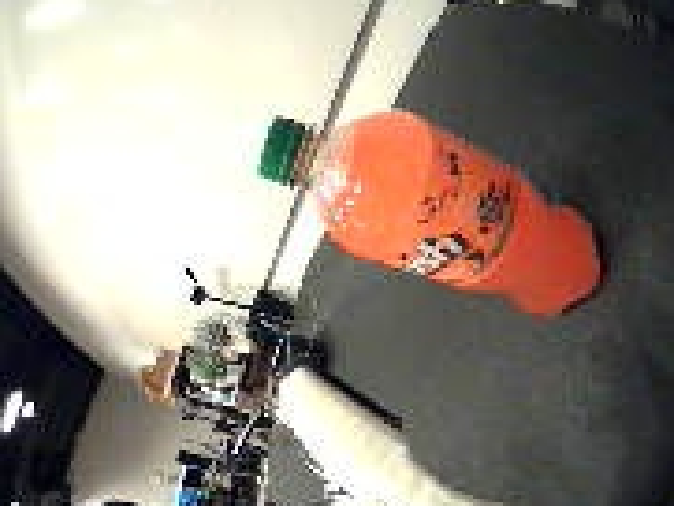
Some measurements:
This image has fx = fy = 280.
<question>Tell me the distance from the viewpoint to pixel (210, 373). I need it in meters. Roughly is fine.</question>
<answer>Roughly 1.5 meters</answer>
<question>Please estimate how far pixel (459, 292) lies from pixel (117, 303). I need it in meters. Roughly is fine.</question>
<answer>Roughly 2.6 meters</answer>
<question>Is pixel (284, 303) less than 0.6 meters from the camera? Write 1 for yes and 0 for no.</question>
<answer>0</answer>
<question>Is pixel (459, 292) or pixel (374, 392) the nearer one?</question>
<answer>Pixel (459, 292)</answer>
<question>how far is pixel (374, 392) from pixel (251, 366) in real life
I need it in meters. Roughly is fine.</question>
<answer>Roughly 1.5 meters</answer>
